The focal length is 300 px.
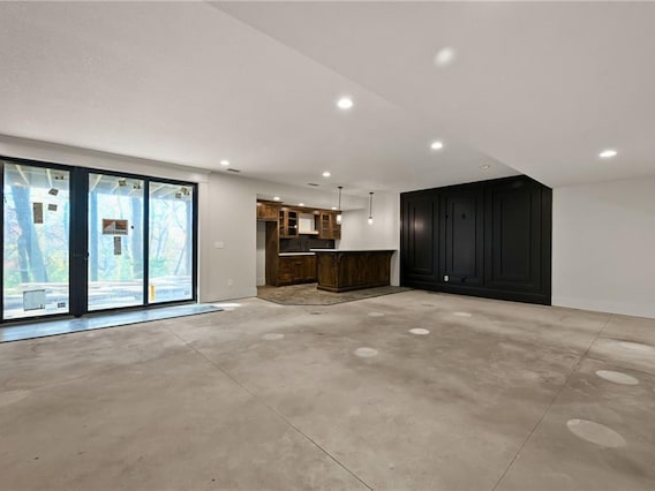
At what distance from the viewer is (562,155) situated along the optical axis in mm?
3875

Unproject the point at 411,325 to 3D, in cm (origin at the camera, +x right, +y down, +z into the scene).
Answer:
(121, 116, 438)

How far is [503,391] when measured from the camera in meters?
2.39

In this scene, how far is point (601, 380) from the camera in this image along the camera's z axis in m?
2.59

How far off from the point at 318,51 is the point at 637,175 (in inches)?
239

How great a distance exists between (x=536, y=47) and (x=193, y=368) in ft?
11.8

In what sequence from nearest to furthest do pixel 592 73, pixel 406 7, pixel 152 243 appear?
pixel 406 7
pixel 592 73
pixel 152 243

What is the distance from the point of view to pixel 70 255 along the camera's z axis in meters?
4.79

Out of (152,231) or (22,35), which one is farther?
(152,231)

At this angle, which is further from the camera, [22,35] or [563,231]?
[563,231]

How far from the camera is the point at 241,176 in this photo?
6.63 metres

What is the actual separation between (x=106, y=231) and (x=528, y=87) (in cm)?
607

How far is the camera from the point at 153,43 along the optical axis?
221 centimetres

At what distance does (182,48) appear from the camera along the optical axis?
227cm

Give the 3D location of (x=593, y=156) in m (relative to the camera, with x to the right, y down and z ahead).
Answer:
(3.48, -1.17, 3.93)

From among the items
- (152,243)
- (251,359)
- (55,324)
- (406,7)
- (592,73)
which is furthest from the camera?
(152,243)

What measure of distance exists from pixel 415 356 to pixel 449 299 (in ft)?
13.0

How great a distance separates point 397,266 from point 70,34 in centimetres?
788

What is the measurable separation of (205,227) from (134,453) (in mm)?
4878

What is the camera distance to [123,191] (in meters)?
5.39

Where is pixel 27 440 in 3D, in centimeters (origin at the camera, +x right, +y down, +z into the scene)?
(-175, 114, 179)

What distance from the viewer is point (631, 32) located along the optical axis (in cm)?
170

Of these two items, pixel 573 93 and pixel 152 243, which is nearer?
pixel 573 93
